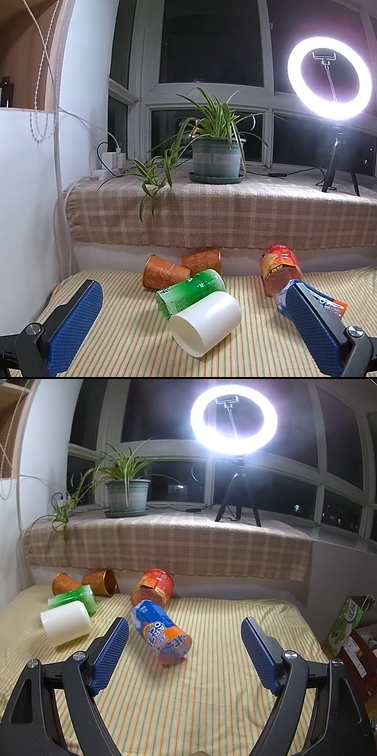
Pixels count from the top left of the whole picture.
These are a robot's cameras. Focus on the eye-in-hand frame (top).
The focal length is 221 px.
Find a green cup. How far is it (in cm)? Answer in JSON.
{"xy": [190, 295], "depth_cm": 34.7}
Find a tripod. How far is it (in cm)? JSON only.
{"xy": [330, 73], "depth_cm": 42.2}
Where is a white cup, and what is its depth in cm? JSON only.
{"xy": [207, 328], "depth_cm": 26.5}
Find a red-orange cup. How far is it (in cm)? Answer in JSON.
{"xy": [279, 270], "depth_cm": 38.4}
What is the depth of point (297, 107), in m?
1.02
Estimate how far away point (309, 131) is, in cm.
108.7
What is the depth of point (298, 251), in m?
0.48
